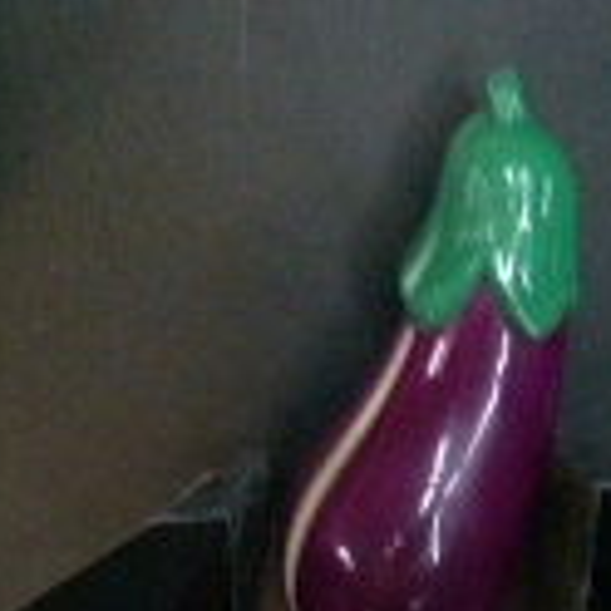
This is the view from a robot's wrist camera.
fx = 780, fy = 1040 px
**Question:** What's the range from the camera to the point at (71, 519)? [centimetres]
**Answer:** Maybe 17.0cm.

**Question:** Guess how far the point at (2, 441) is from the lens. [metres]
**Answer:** I'd estimate 0.170m.

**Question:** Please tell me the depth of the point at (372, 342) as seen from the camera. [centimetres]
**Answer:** Somewhere near 16.0cm.

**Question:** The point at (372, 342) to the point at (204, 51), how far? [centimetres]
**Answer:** About 5.5cm.

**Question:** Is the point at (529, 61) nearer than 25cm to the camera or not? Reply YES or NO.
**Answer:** YES

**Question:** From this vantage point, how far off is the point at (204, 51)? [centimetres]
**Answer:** About 15.8cm.

